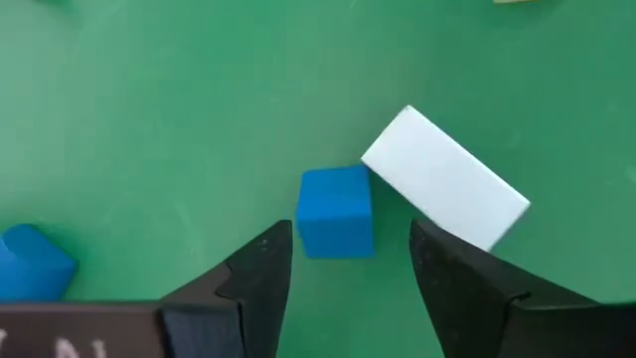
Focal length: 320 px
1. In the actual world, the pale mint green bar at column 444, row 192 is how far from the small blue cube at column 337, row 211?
4.5 centimeters.
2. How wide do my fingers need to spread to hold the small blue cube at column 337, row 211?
2.8 centimeters.
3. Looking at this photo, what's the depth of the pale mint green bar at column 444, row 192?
12.8 centimeters.
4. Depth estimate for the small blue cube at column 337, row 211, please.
11.8 centimeters.
